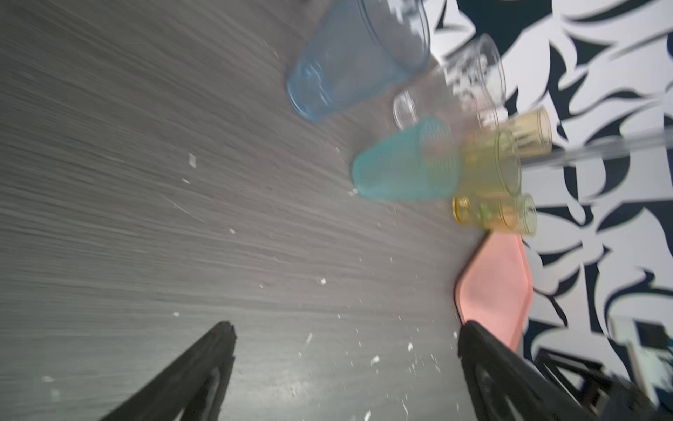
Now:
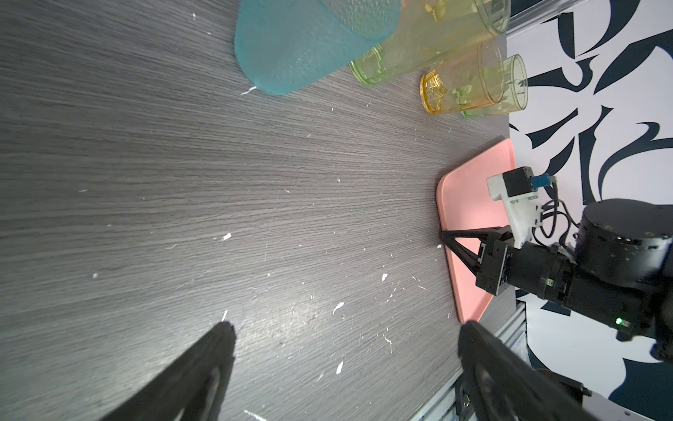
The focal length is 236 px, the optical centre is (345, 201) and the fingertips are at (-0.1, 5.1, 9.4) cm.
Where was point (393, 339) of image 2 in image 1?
[409, 409]
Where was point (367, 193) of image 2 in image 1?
[407, 273]
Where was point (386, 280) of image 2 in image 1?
[411, 351]
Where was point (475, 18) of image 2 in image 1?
[497, 185]
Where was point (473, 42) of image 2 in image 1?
[494, 194]
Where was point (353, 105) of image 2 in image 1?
[407, 208]
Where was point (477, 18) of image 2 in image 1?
[499, 186]
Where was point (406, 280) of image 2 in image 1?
[425, 356]
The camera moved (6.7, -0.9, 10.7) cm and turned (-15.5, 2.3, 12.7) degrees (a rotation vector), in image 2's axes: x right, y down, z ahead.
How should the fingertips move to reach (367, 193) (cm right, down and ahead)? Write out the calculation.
Same point in image 1: (407, 273)
Lens distortion: small
Without the rotation = (407, 273) rotated by (15.5, -2.3, -12.7) degrees = (402, 194)
Shift in x = 402 - 367 = 35 px
Pixels from centre = 402 - 345 = 57 px
Depth = (focal length × move right - pixels from centre × move ahead) / shift = (236 × 6.7 - 57 × 10.7) / 35 = (1581.2 - 609.9) / 35 = 971.3 / 35 = 27.8 cm
Right of the camera = (x - centre x) × depth / focal length = (367 - 345) × 27.8 / 236 = 2.6 cm
Down from the camera = (y - centre y) × depth / focal length = (193 - 201) × 27.8 / 236 = -0.9 cm
From the fingertips = (right, down, depth) - fingertips = (2.6, -0.9, 27.8) - (-0.1, 5.1, 9.4) = (2.7, -6.0, 18.4) cm
If I closed now, would that point be between the fingertips? no
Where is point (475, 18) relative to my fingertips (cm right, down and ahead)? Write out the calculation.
Same point in image 1: (497, 185)
Lens distortion: small, but non-square pixels can throw off triangulation
Depth ≈ 17.4 cm
Right of the camera ≈ 9.6 cm
Down from the camera ≈ -12.6 cm
From the fingertips = (right, down, depth) - fingertips = (9.6, -12.6, 17.4) - (-0.1, 5.1, 9.4) = (9.7, -17.7, 8.0) cm
If I closed now, would that point be between the fingertips? no
